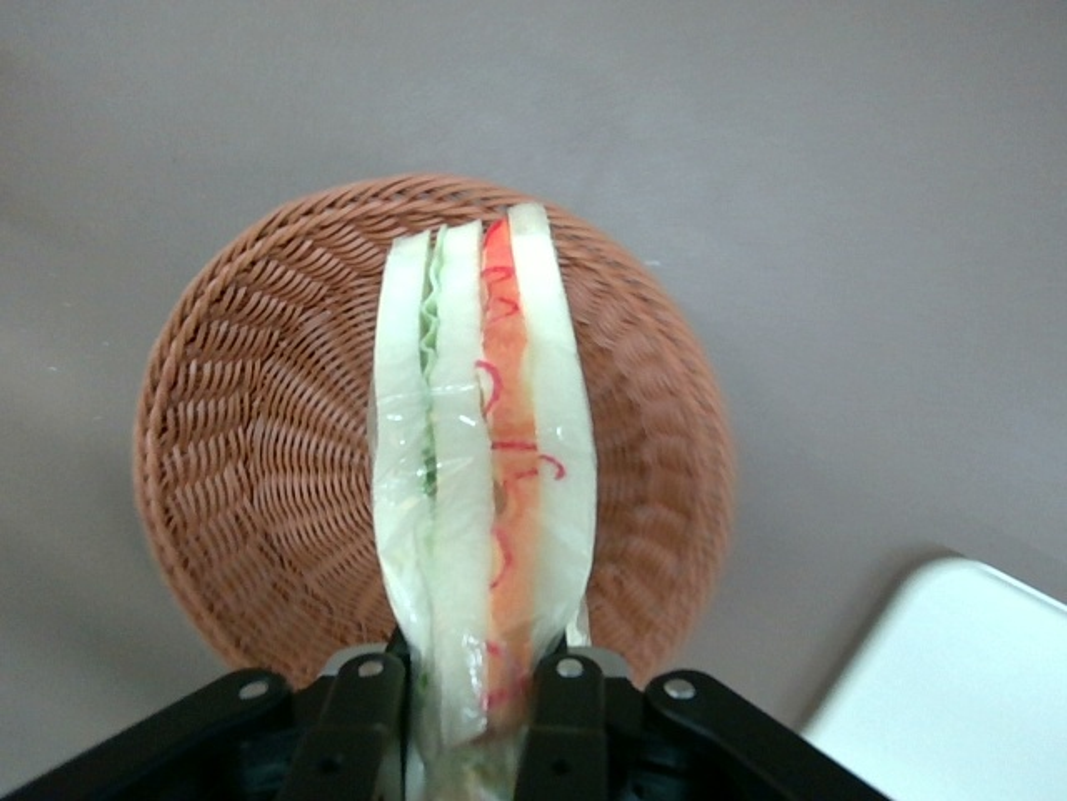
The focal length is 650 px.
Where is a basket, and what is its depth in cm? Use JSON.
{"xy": [250, 451], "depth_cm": 35.9}
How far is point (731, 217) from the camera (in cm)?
33.5
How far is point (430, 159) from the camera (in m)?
0.336
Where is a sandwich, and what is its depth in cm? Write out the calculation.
Pixel: (484, 501)
Edges: (372, 502), (596, 502)
Apparent size = 596 − 372 = 224 px
True size ≈ 4.9 cm
Distance from the camera = focal length × true size ÷ apparent size = 650 × 4.9 ÷ 224 = 14.2 cm
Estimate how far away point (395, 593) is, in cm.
13.5
